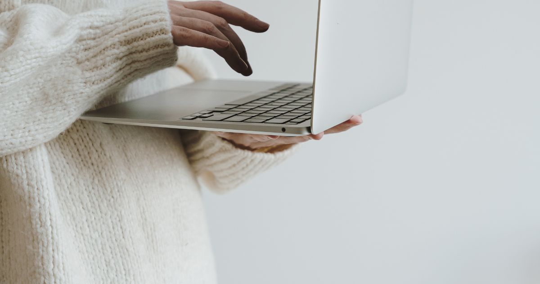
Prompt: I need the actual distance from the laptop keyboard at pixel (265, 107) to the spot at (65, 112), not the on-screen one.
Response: 183 mm

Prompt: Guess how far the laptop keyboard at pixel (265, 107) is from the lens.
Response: 692 mm

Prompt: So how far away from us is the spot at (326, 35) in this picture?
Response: 558 mm

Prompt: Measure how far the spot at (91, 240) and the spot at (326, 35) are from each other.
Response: 304 mm

